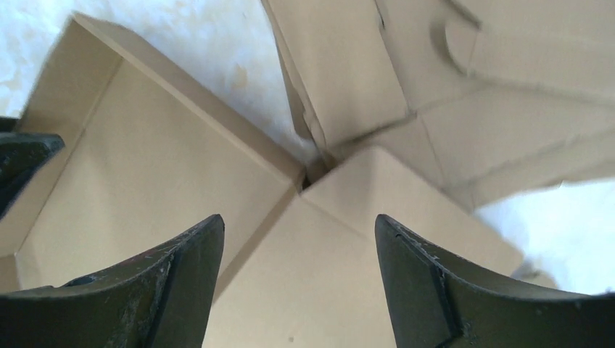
Q1. Is the part of the paper box at pixel (x=165, y=162) lost if only the right half of the frame is kept?
A1. yes

Q2. Were the cardboard strip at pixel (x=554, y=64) exchanged with an item placed at the very middle of the picture, in which direction, right or left, would the cardboard strip be carried?
A2. left

